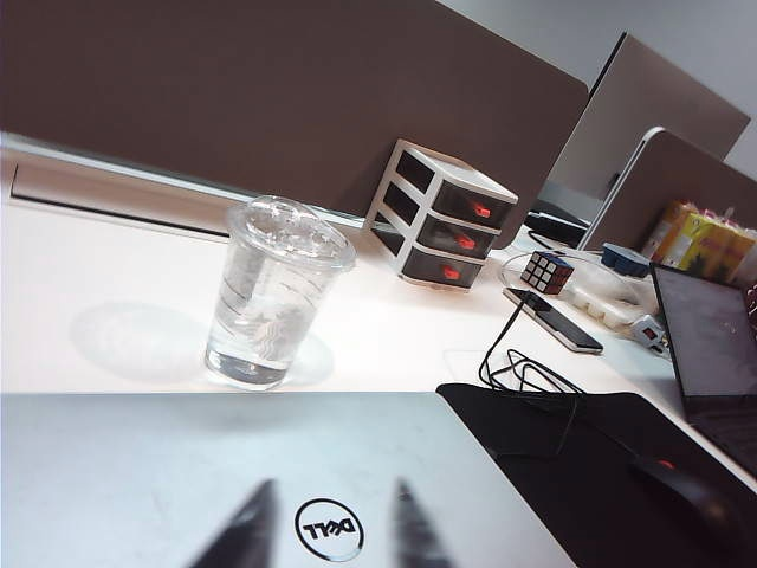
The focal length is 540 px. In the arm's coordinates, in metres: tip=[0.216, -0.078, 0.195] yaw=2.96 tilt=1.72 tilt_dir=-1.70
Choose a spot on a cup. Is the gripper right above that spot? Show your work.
Cup: pixel (285, 255)
Where the gripper would land: below the image
Error right in the image: about -0.044 m
Error up in the image: about 0.254 m
Image right, in the arm's axes = (cos(yaw), sin(yaw)) = (cos(2.96), sin(2.96)) = (-0.984, 0.181)
Image up, in the arm's axes = (-sin(yaw), cos(yaw)) = (-0.181, -0.984)
Move = error right * image right + error up * image up = -0.044 * (-0.984, 0.181) + 0.254 * (-0.181, -0.984) = (-0.003, -0.258) m
Goal = tip + move = (0.216, -0.078) + (-0.003, -0.258) = (0.213, -0.336) m
Distance to move = sqrt((-0.003)^2 + (-0.258)^2) = 0.258 m
Lined up (within 0.02 m)? 0.258 >= 0.02, so no
